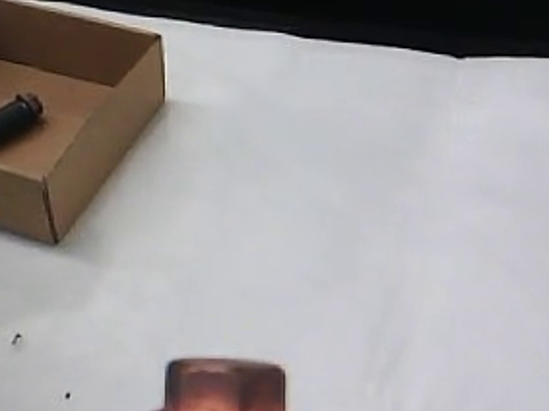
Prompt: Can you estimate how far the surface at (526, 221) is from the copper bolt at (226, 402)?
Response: Best guess: 47.8 centimeters.

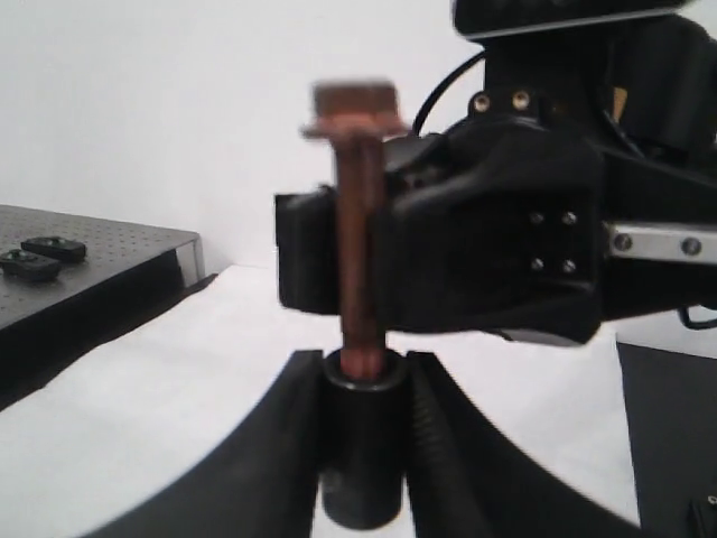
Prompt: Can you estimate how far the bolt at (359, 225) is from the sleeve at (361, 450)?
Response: Best guess: 4.2 centimeters.

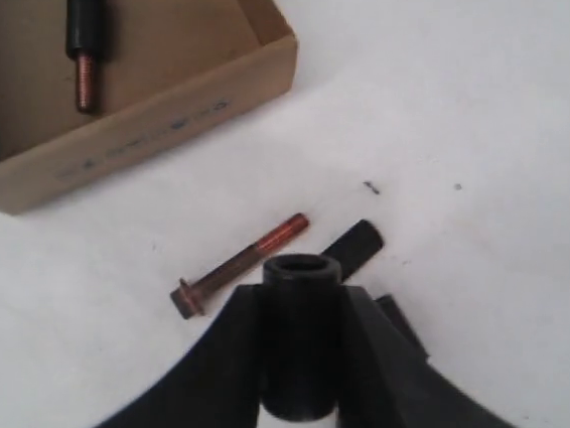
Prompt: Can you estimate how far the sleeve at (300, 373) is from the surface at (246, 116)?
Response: Best guess: 20.1 centimeters.

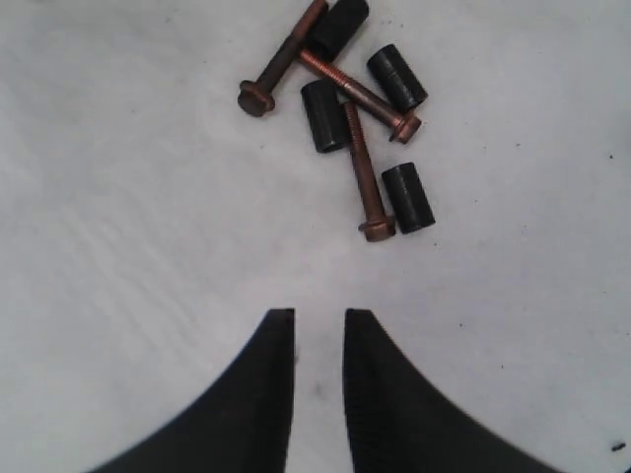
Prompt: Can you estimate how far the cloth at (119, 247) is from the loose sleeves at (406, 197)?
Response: Best guess: 14.4 centimeters.

